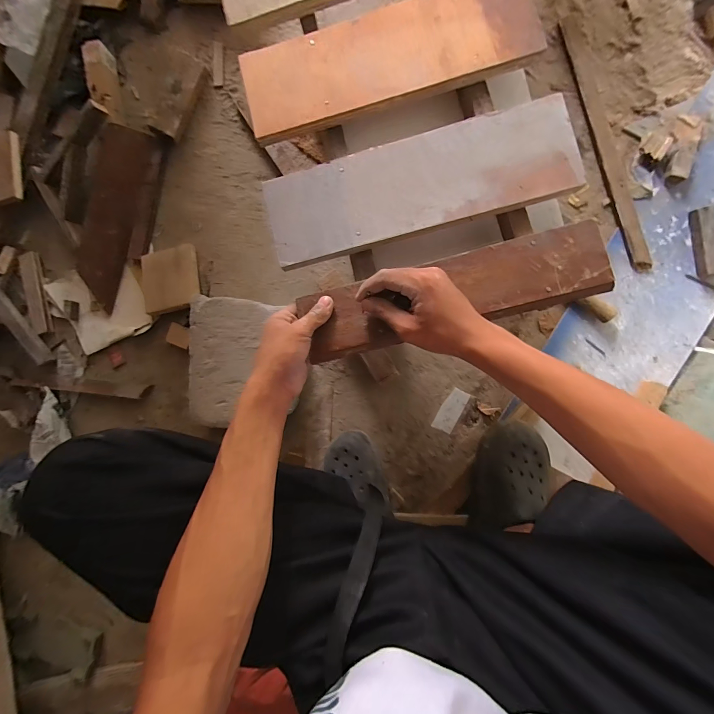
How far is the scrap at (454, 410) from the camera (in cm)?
63.0
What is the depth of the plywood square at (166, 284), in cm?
66.3
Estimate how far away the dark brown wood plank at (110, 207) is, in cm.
67.2
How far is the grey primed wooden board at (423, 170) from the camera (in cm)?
37.4
